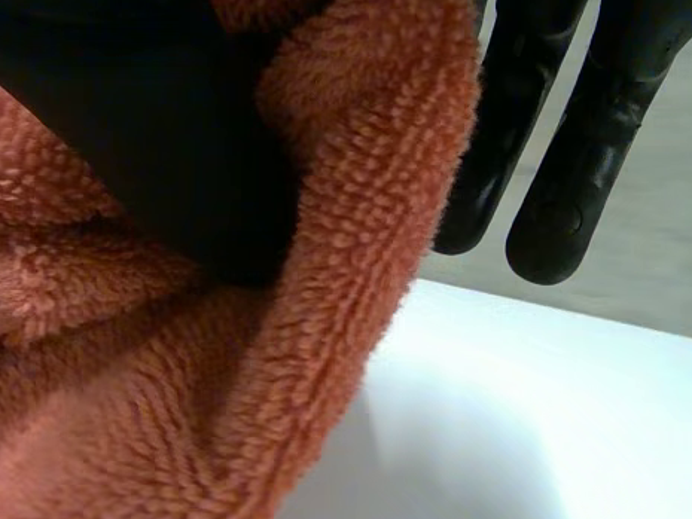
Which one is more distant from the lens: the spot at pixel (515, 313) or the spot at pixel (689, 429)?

Comparing how far the spot at pixel (515, 313) and the spot at pixel (689, 429) are from the camera, the farther is the spot at pixel (515, 313).

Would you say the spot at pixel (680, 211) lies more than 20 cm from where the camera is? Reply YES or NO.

YES

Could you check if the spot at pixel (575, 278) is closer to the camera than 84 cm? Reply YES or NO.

YES

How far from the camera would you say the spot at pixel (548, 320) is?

In this image, the depth of the spot at pixel (548, 320) is roughly 45.4 cm.

